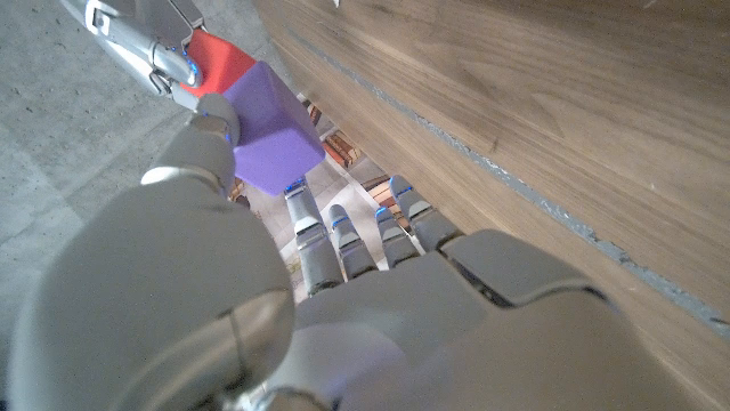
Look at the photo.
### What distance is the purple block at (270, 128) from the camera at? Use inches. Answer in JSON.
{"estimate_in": 4.6}

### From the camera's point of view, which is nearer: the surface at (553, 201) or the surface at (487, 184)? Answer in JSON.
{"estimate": "surface at (553, 201)"}

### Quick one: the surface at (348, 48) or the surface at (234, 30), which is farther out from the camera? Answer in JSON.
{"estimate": "surface at (234, 30)"}

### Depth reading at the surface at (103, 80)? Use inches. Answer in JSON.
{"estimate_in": 24.0}

